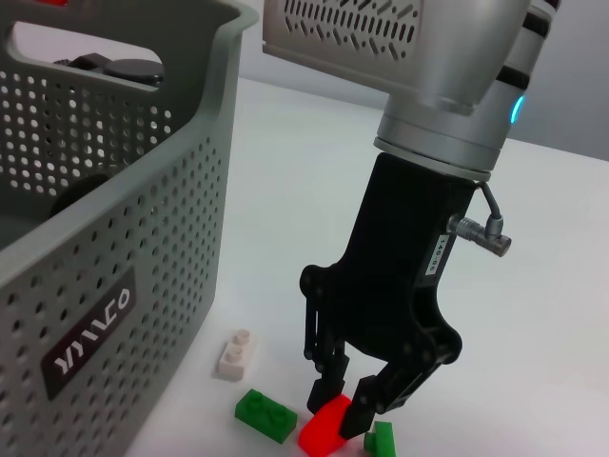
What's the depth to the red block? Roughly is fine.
It's 301 millimeters away.
